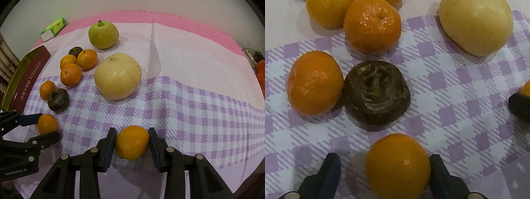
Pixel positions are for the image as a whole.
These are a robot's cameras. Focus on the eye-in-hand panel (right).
[request] Grasp planning: width of the tangerine near (397, 168)?
[reply] 1.4 in.
[request] Give me the range from the camera to the tangerine near (397, 168).
[reply] 3.8 in.
